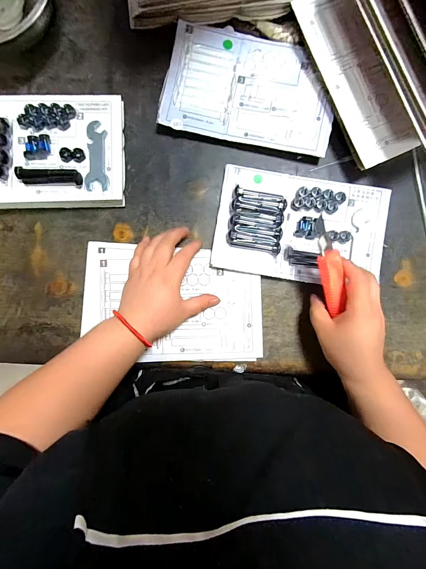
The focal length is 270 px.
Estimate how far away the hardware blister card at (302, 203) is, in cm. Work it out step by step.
Edges: (217, 215), (384, 242)
Real span ≈ 23.7 cm
Span in pixels = √((384 − 217)² + (242 − 215)²) = 169 px
Distance from the camera = focal length × real span / span in pixels = 270 × 23.7 / 169 = 37.9 cm
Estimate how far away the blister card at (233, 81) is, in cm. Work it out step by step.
Edges: (164, 79), (332, 115)
Real span ≈ 24.4 cm
Span in pixels = √((332 − 164)² + (115 − 79)²) = 172 px
Distance from the camera = focal length × real span / span in pixels = 270 × 24.4 / 172 = 38.3 cm
